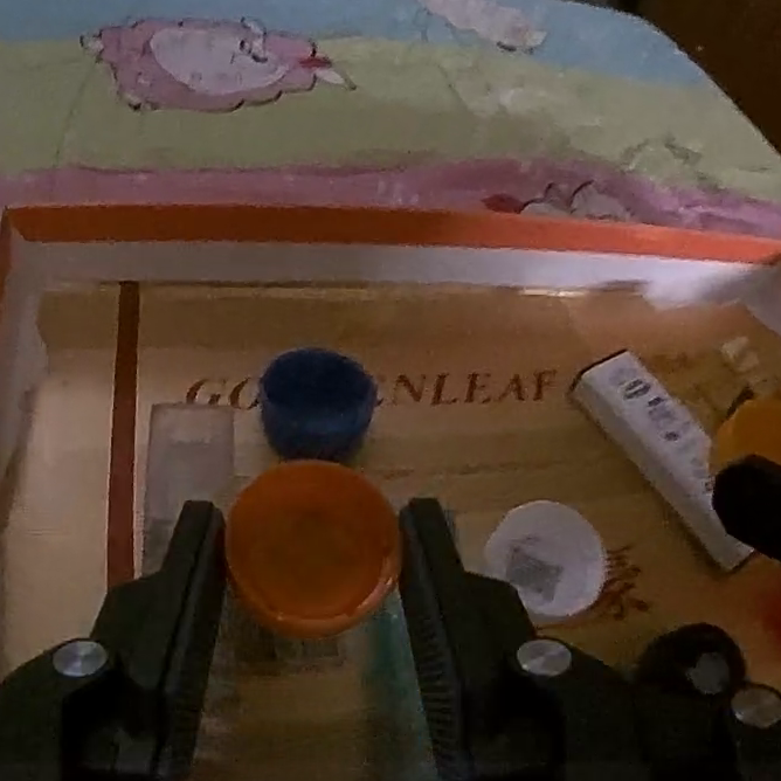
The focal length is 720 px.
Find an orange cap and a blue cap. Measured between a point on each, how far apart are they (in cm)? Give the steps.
Orange cap: at (312, 566), depth ~ 11.2 cm
Blue cap: at (318, 402), depth ~ 18.6 cm
Offset across the image ~ 2.0 cm
Depth offset = 18.6 - 11.2 = 7.4 cm
Straight-line distance = sqrt(offset across the image**2 + depth offset**2) = sqrt(2.0**2 + 7.4**2) = 7.7 cm
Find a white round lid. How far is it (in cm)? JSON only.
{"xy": [546, 554], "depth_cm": 16.4}
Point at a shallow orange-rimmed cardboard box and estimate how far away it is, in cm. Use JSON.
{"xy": [394, 227], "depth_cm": 21.9}
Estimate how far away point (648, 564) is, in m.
0.18
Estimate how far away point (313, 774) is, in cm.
13.4
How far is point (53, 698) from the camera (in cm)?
7.0
